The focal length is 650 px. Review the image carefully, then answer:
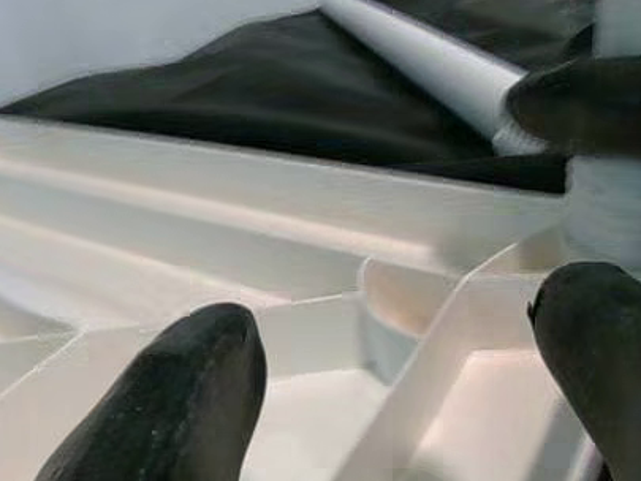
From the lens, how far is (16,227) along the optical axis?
0.334m

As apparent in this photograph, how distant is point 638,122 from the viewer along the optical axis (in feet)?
0.517

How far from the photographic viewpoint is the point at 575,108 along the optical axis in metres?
0.166

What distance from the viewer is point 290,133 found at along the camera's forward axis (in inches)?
13.88

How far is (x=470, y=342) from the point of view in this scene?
0.685ft

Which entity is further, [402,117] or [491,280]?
[402,117]

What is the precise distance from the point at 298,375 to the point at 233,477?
133mm

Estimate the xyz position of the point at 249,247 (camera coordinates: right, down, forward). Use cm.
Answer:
(-2.8, 0.3, 25.7)

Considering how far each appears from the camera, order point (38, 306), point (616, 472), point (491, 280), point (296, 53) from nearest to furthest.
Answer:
point (616, 472) → point (491, 280) → point (38, 306) → point (296, 53)

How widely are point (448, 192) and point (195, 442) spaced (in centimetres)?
19.6

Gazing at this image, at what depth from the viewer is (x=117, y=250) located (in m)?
0.297

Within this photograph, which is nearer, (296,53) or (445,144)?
(445,144)

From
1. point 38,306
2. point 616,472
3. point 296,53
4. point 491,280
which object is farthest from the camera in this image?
point 296,53

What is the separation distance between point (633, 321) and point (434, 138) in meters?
0.258

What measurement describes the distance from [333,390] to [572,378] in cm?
12.3

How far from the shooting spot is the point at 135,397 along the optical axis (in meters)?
0.070

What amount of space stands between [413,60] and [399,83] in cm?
1.6

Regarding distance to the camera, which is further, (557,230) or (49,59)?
(49,59)

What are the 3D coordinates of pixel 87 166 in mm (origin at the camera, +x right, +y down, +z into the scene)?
(-128, -41, 363)

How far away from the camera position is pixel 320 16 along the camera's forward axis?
539 millimetres

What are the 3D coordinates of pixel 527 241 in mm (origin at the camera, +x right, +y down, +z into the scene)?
(70, 0, 217)

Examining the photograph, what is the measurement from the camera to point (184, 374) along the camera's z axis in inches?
2.94

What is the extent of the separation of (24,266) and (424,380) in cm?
19.8
